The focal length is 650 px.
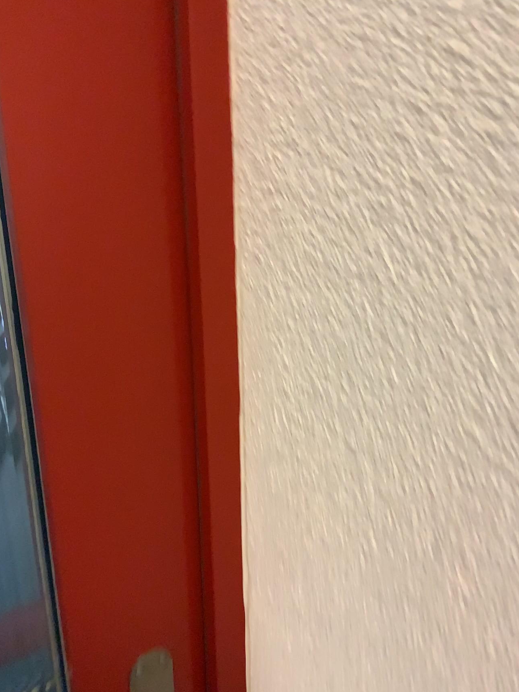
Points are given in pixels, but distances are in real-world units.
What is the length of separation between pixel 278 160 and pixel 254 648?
0.38 m

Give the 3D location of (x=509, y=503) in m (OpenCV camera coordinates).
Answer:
(0.11, 0.07, 0.29)

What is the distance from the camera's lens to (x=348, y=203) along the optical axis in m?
0.35

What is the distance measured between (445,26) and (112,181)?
8.9 inches

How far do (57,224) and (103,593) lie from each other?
0.28 m

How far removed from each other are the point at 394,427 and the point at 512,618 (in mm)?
107

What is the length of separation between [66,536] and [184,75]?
323 millimetres

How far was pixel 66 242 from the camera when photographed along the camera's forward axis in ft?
1.36

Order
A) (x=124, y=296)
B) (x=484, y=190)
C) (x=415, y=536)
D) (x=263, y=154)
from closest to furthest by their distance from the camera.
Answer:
(x=484, y=190) < (x=415, y=536) < (x=263, y=154) < (x=124, y=296)

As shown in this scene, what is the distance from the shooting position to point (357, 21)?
325 millimetres

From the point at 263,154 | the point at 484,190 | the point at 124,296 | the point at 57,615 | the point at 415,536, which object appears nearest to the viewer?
the point at 484,190

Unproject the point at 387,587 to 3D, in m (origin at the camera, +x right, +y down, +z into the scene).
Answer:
(0.08, 0.14, 0.38)

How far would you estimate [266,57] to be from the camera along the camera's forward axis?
1.30 ft

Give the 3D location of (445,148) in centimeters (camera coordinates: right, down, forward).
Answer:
(8, -9, 29)

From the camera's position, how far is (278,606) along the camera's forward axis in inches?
19.3

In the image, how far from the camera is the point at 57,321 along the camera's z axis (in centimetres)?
42

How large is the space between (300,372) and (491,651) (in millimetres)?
189

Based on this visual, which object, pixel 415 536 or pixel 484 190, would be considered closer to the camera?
pixel 484 190

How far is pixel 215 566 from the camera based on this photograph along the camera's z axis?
530mm

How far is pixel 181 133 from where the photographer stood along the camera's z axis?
0.42m

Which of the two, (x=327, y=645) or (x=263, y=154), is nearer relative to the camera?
(x=263, y=154)

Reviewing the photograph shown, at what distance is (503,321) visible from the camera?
28 centimetres

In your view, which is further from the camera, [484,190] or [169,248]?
[169,248]
